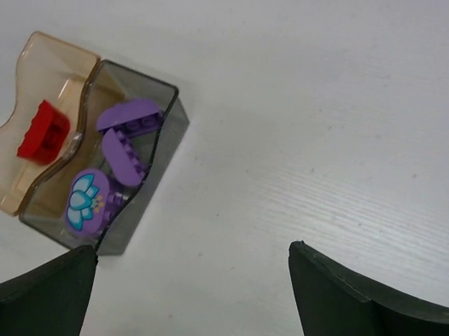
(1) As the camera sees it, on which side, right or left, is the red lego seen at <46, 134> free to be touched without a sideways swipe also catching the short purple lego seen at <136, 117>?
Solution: left
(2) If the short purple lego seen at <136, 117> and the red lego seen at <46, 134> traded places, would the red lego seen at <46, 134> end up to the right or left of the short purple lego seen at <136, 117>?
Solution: right
